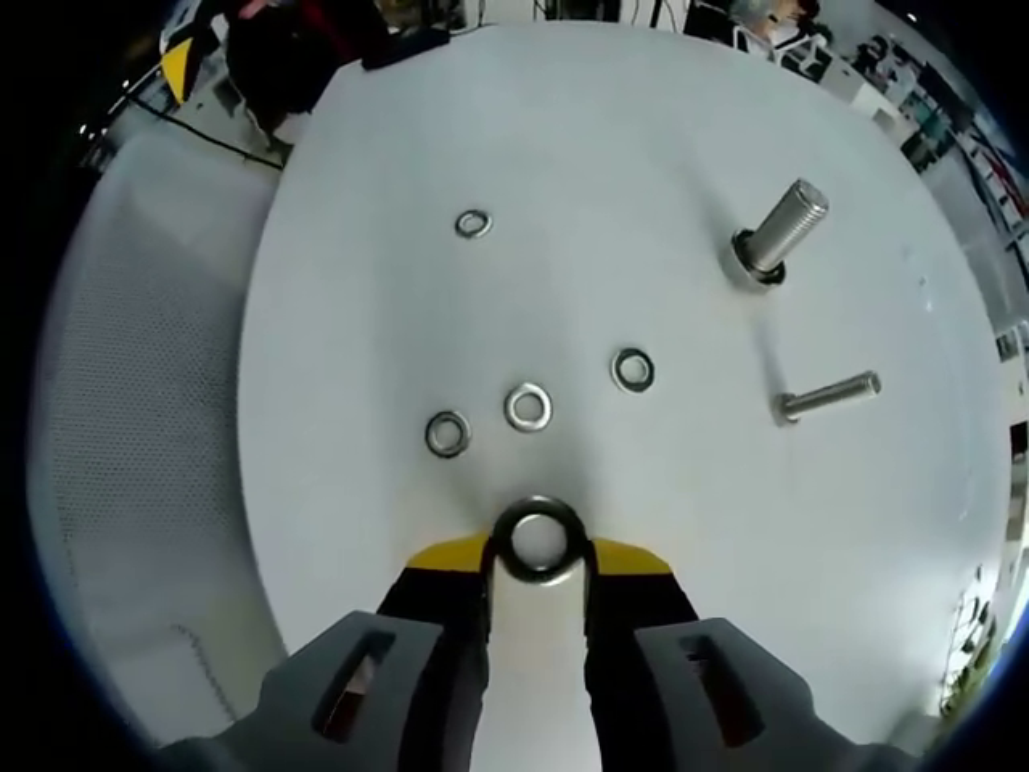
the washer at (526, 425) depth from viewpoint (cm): 13
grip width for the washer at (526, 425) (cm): 2
